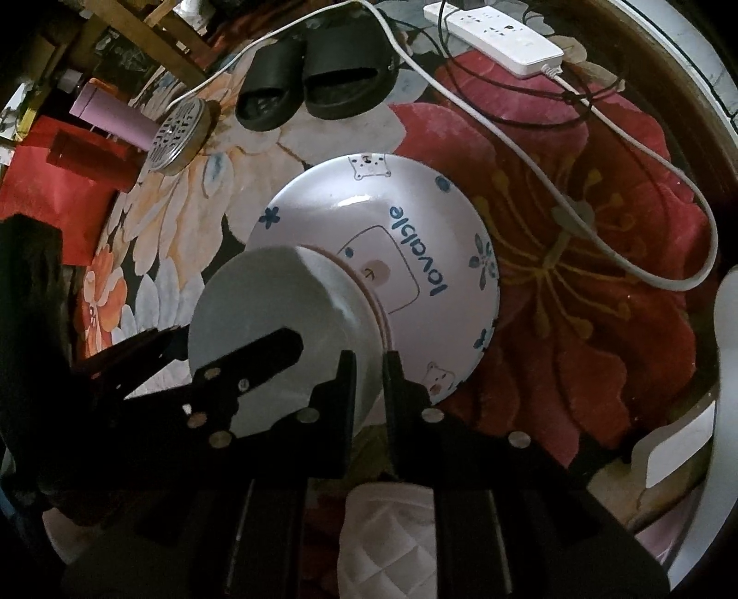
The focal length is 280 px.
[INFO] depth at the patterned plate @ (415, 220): 0.195 m
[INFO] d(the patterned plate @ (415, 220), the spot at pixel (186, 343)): 0.172 m
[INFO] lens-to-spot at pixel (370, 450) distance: 0.219 m
